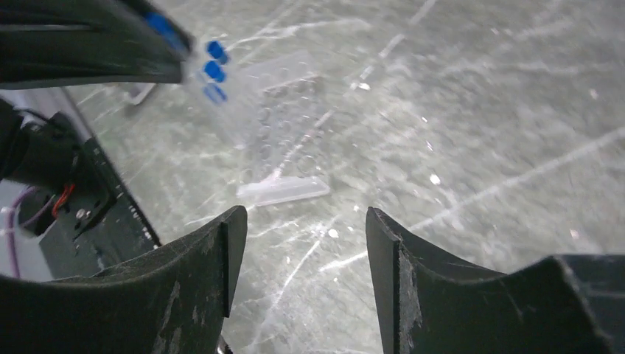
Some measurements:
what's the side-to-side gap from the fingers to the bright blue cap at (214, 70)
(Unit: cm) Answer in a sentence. I'd say 7.9 centimetres left.
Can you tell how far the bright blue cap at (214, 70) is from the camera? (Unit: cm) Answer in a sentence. I'd say 25.8 centimetres.
